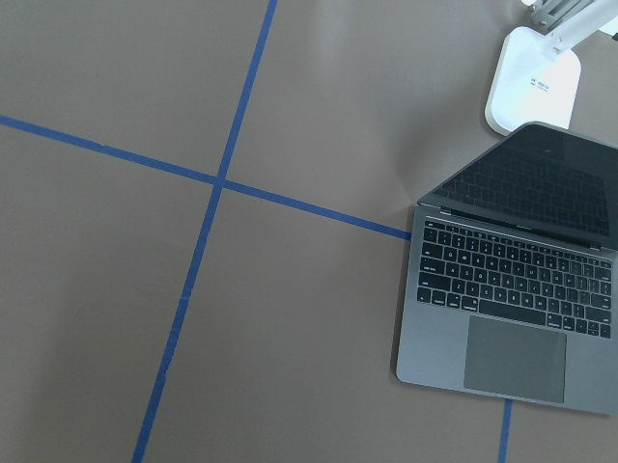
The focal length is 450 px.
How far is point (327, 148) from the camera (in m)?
0.557
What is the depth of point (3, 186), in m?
0.470
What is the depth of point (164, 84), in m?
0.529
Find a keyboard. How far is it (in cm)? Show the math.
Pixel: (473, 270)
Endpoints: (510, 319), (525, 240)
Size in pixels = √((525 − 510)² + (319 − 240)²) = 80 px
Physical size ≈ 10.6 cm
Depth = focal length × physical size ÷ size in pixels = 450 × 10.6 ÷ 80 = 59.6 cm
